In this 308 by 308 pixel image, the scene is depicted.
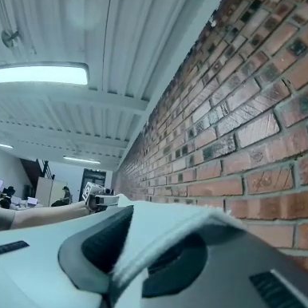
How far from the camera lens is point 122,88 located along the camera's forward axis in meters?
1.362

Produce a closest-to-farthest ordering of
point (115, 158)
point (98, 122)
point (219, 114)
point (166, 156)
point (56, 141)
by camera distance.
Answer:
1. point (219, 114)
2. point (166, 156)
3. point (98, 122)
4. point (56, 141)
5. point (115, 158)

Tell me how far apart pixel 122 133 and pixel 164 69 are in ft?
5.393

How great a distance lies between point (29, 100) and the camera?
4.123ft

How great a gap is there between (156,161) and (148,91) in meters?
1.028

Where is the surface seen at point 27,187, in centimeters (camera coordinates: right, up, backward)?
(-644.1, -186.2, -414.8)

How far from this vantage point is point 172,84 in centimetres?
77.5

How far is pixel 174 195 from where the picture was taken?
1.908ft

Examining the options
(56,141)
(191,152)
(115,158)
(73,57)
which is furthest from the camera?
(115,158)

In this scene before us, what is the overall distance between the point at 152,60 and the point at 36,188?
757.2 cm

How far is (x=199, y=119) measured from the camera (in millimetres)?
478

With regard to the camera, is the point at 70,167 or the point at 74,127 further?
the point at 70,167

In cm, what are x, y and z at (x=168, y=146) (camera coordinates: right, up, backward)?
(8.9, 4.5, -72.1)

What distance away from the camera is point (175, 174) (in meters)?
0.606

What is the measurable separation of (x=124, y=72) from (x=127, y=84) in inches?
6.87

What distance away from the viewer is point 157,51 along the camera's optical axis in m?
0.936

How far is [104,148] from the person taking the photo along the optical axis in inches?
127.56

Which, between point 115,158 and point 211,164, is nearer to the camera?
point 211,164

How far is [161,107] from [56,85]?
1469 mm

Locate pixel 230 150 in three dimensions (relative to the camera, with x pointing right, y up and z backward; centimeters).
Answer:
(22.5, 0.9, -33.0)

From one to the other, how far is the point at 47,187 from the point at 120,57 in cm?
643.1

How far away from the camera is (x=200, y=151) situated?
45.6 cm

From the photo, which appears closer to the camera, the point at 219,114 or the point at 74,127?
the point at 219,114
